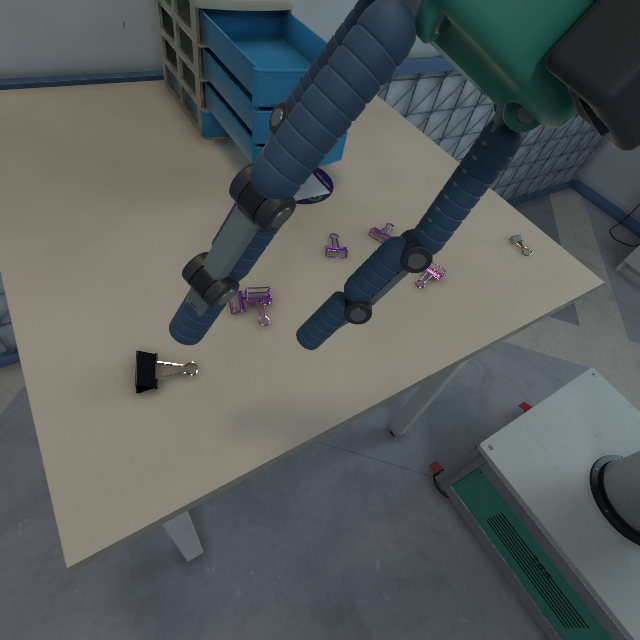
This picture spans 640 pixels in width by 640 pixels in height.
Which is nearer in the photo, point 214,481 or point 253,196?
point 253,196

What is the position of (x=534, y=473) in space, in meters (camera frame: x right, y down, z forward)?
(0.484, 0.346, 0.899)

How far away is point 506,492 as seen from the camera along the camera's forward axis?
0.894 meters

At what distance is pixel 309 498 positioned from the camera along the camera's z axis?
1088 mm

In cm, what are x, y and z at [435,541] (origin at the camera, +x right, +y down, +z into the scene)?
(31.2, 59.9, 107.7)

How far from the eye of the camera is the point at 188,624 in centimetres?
88.5

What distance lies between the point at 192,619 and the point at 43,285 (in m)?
0.827

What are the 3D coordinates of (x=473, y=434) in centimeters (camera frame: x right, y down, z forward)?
(49.8, 37.1, 129.3)

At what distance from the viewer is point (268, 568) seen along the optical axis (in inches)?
38.36

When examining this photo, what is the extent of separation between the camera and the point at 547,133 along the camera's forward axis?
5.933ft

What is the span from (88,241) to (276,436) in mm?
360

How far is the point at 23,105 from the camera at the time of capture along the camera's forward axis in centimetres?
68.3

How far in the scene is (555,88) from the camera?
107mm

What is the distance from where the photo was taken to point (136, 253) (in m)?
0.525

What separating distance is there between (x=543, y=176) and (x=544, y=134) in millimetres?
377

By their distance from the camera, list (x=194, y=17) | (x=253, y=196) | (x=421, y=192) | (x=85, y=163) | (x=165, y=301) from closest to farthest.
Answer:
(x=253, y=196) < (x=165, y=301) < (x=194, y=17) < (x=85, y=163) < (x=421, y=192)

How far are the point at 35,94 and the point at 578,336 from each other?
6.223 feet

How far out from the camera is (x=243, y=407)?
0.421 metres

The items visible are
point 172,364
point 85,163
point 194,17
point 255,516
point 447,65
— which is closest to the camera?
point 172,364

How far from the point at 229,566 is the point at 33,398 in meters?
0.776

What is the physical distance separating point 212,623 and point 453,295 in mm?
895

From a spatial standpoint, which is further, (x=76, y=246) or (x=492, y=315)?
(x=492, y=315)

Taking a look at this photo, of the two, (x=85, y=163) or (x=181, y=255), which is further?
(x=85, y=163)
